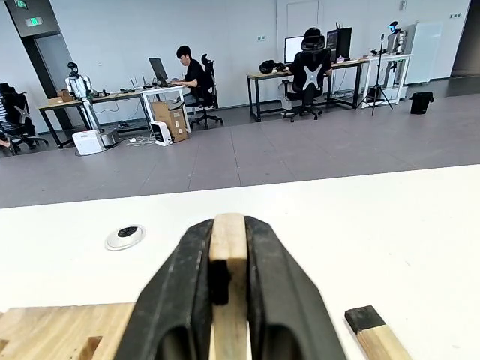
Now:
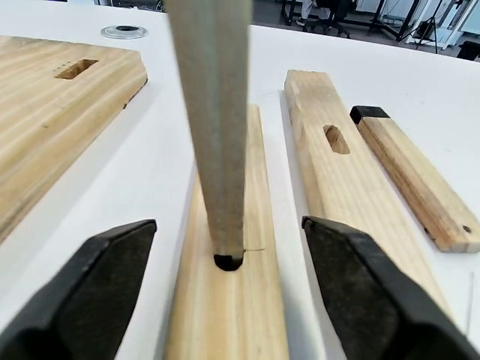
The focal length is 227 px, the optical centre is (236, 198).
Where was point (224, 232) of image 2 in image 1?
out of view
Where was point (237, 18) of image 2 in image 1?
moved
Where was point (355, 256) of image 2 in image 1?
on the gripper
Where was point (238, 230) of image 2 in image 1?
out of view
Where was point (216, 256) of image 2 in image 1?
out of view
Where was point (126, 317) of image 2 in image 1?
on the gripper
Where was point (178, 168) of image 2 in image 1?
out of view
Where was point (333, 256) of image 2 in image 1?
on the gripper
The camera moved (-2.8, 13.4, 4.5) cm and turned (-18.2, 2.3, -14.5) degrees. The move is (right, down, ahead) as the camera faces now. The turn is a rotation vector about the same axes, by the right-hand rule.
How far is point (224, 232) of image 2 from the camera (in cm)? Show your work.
Match in image 1: out of view, so can't triangulate
Estimated depth ~ 7.5 cm
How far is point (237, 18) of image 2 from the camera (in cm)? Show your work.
Match in image 1: it moved, so can't triangulate
Estimated depth ~ 4.1 cm
